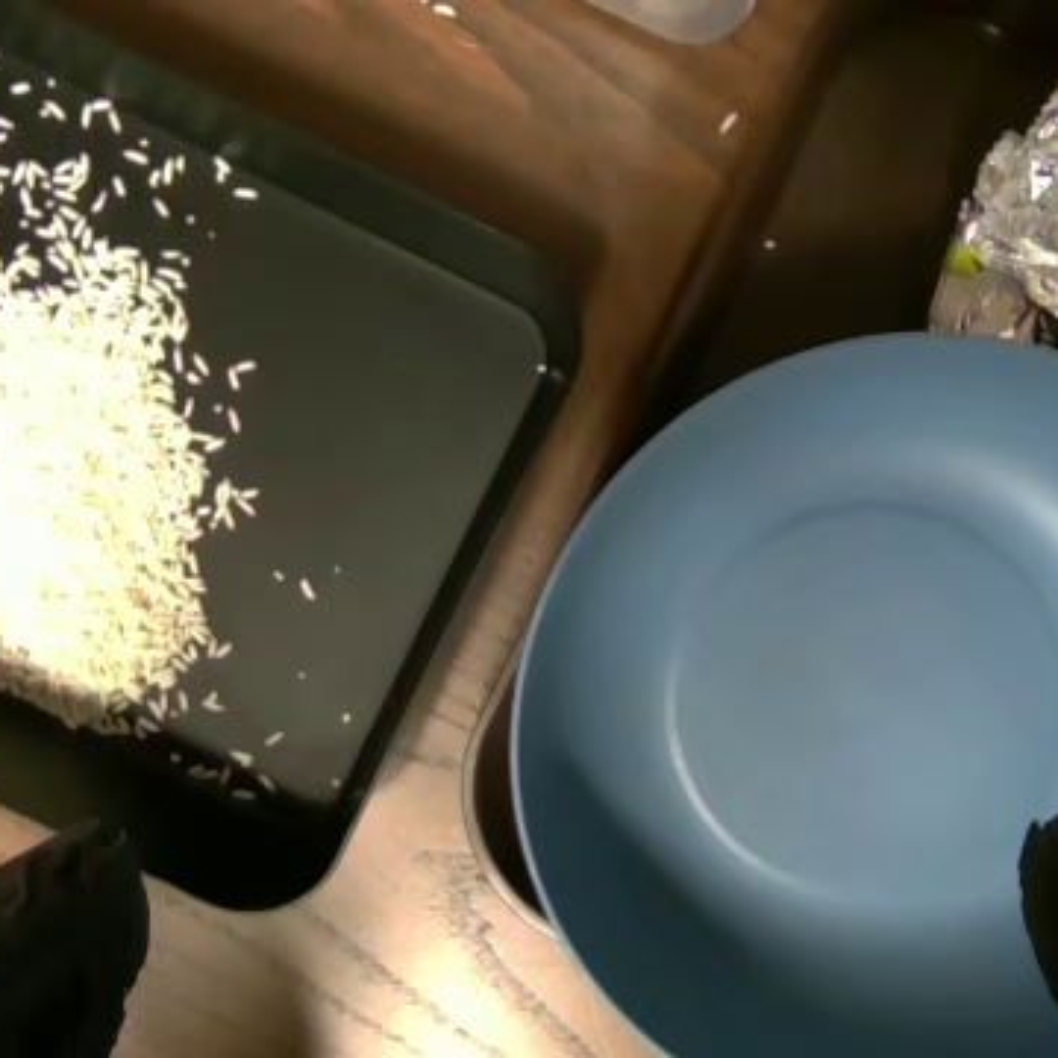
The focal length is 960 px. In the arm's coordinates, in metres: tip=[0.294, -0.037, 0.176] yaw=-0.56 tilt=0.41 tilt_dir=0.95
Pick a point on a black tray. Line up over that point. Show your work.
Black tray: pixel (398, 312)
Where the gripper would land: (557, 642)
Offset right in the image: about -0.046 m
Offset up in the image: about 0.087 m
Image right, in the arm's axes = (cos(yaw), sin(yaw)) = (cos(-0.56), sin(-0.56)) = (0.847, -0.531)
Image up, in the arm's axes = (-sin(yaw), cos(yaw)) = (0.531, 0.847)
Move = offset right * image right + offset up * image up = -0.046 * (0.847, -0.531) + 0.087 * (0.531, 0.847) = (0.007, 0.098) m
New position = tip + move = (0.294, -0.037) + (0.007, 0.098) = (0.301, 0.061) m
Distance to move = sqrt(0.007^2 + 0.098^2) = 0.098 m
Already lined up (within 0.02 m)? 0.098 >= 0.02, so no
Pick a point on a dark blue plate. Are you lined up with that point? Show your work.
Dark blue plate: pixel (927, 615)
Where the gripper would land: (557, 642)
Offset right in the image: about 0.108 m
Offset up in the image: about 0.003 m
Image right, in the arm's axes = (cos(yaw), sin(yaw)) = (cos(-0.56), sin(-0.56)) = (0.847, -0.531)
Image up, in the arm's axes = (-sin(yaw), cos(yaw)) = (0.531, 0.847)
Move = offset right * image right + offset up * image up = 0.108 * (0.847, -0.531) + 0.003 * (0.531, 0.847) = (0.093, -0.055) m
New position = tip + move = (0.294, -0.037) + (0.093, -0.055) = (0.387, -0.092) m
Distance to move = sqrt(0.093^2 + (-0.055)^2) = 0.108 m
Lined up (within 0.02 m)? 0.108 >= 0.02, so no
